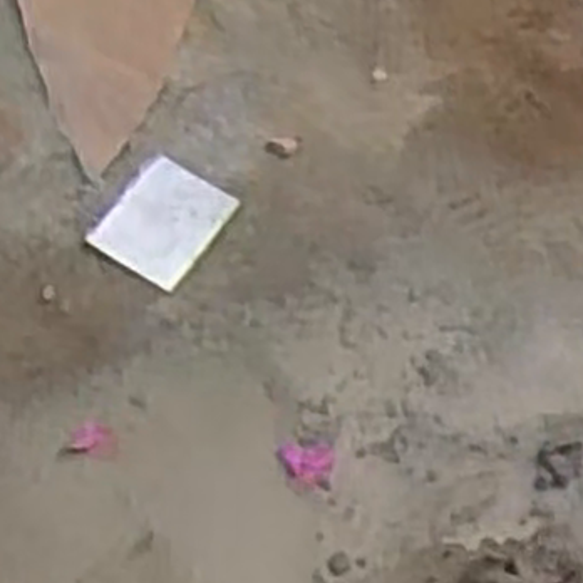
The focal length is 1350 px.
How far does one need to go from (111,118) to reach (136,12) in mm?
110

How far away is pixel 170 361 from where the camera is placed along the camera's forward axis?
106.3 cm

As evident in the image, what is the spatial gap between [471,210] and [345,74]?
0.178 metres

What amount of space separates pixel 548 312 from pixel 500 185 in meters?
0.147

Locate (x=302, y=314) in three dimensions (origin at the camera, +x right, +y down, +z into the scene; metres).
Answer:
(0.009, 0.018, 1.100)

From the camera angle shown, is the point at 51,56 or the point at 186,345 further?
the point at 51,56

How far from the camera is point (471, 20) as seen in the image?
4.051 ft

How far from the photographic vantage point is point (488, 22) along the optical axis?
1.238 meters

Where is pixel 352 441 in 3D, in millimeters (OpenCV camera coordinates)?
(46, 112, 1009)

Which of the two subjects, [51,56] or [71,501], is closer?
[71,501]

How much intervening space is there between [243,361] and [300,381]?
49mm

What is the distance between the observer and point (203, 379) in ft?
3.464

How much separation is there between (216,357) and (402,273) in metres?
0.171

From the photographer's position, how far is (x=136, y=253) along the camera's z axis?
3.714ft

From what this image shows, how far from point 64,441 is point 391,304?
0.918 feet

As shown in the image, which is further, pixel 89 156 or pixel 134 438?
pixel 89 156

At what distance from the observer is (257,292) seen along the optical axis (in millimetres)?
1112

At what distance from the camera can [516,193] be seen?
116.1 centimetres

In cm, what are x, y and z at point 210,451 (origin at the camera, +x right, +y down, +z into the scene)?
(-6.0, 12.0, 102.0)

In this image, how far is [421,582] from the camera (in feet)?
3.043

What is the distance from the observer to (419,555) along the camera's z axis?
3.106ft
